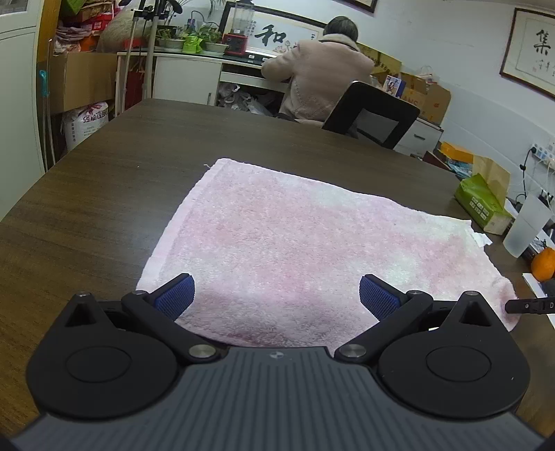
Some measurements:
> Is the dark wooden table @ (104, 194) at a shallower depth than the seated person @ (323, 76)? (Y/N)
Y.
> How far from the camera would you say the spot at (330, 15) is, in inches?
About 65.1 in.
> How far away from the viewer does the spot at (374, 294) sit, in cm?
About 12.1 cm.
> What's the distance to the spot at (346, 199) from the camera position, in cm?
About 35.5 cm.
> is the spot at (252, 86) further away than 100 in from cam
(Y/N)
N.
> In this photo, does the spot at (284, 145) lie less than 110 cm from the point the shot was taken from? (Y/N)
Y.
